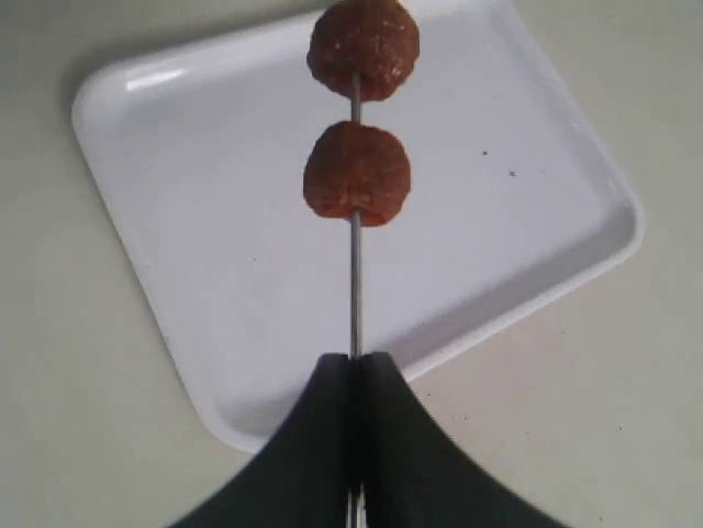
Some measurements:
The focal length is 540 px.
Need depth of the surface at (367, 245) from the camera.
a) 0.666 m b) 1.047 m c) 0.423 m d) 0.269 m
d)
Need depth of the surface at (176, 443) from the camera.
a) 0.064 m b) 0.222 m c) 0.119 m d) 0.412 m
b)
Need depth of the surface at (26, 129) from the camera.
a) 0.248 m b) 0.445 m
a)
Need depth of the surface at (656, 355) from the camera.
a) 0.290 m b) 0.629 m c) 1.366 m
a)
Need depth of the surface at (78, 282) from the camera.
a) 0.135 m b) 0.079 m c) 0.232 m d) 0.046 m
c)
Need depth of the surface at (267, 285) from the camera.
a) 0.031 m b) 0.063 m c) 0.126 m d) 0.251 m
d)
